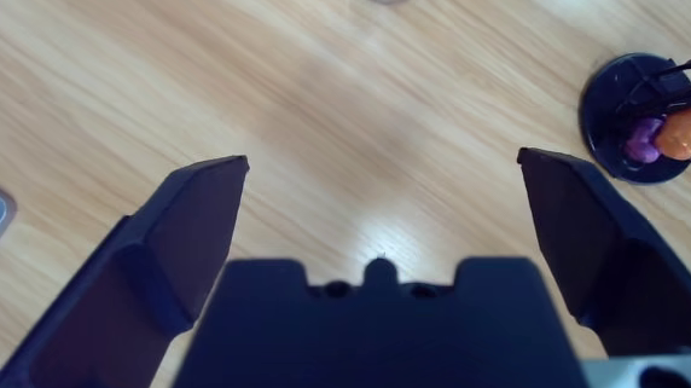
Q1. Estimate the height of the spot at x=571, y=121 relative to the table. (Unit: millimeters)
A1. 0 mm

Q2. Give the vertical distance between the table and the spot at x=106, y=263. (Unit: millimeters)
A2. 209 mm

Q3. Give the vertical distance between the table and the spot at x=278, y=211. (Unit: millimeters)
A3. 0 mm

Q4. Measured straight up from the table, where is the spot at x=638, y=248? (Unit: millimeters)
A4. 212 mm

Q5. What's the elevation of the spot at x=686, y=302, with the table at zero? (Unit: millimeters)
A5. 222 mm

